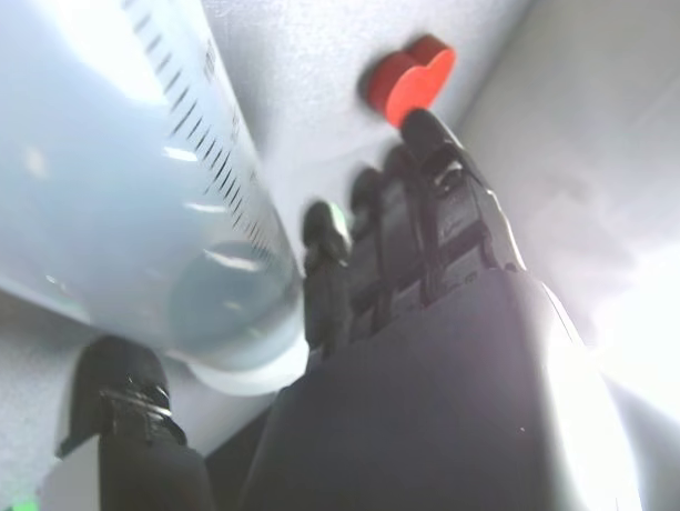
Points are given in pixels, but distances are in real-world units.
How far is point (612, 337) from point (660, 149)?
0.234 metres

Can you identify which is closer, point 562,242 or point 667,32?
point 667,32

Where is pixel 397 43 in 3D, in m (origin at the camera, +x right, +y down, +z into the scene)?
(0.030, -0.110, 0.190)

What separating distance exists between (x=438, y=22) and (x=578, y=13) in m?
0.160

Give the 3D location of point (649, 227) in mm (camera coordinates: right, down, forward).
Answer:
(300, -28, 331)

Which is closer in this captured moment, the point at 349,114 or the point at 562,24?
the point at 349,114

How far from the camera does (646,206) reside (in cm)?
32.2

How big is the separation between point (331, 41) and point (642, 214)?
0.343m

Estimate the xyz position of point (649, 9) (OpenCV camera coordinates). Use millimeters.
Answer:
(229, -183, 253)

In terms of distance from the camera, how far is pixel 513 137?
343 millimetres

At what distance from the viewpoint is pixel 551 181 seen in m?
0.348

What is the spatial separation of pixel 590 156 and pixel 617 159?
0.072ft

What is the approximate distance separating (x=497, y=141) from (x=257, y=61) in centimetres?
28.6

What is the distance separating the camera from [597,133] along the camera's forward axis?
1.011ft

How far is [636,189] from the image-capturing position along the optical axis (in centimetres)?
31.8

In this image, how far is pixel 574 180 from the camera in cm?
33.7

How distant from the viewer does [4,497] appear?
0.242 metres

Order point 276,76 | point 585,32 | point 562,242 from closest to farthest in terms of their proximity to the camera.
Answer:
point 276,76, point 585,32, point 562,242

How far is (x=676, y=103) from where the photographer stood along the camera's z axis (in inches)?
10.75

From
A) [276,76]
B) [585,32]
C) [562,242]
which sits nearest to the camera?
[276,76]

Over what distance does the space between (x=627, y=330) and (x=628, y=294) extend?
0.056 metres

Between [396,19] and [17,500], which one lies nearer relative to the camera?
[396,19]

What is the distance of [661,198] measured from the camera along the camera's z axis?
313 mm
